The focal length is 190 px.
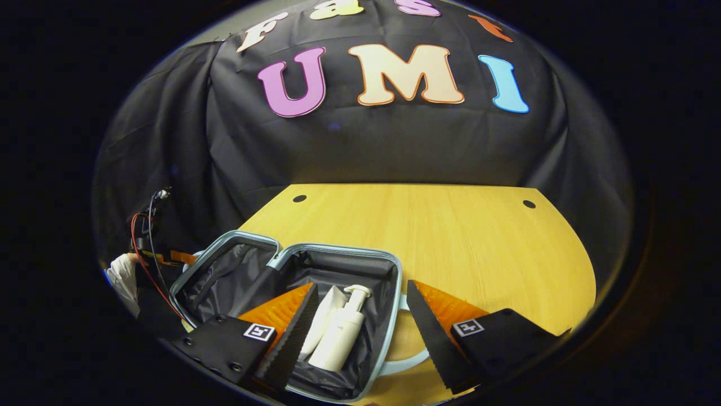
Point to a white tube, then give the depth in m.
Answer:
(324, 318), 0.227 m

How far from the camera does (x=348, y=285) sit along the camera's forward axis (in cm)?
30.3

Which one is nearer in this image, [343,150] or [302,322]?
[302,322]

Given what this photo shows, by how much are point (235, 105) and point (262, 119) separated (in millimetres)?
206

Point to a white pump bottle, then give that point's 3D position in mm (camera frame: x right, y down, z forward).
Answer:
(343, 332), at (-25, 206, 201)

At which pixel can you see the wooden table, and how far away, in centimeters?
[450, 237], 41.0 centimeters

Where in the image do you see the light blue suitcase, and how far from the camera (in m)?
(338, 248), 0.329 m

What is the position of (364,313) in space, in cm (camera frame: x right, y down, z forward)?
(0.6, 19.6, 24.9)

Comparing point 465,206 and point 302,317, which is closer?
point 302,317

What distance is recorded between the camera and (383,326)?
193mm

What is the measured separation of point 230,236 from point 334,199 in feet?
1.251

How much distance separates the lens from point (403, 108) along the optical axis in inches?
20.39

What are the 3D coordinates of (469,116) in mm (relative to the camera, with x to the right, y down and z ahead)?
(387, -370, 478)

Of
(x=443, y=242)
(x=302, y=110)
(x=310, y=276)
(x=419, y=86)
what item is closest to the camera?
(x=310, y=276)

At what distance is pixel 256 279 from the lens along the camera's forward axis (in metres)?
0.263

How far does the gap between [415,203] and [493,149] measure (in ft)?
1.354

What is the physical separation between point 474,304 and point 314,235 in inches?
16.86

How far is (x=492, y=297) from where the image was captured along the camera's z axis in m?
0.237

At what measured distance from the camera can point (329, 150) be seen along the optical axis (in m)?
0.649

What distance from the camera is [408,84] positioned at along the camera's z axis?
18.11 inches

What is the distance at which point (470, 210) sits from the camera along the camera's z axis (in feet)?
1.623
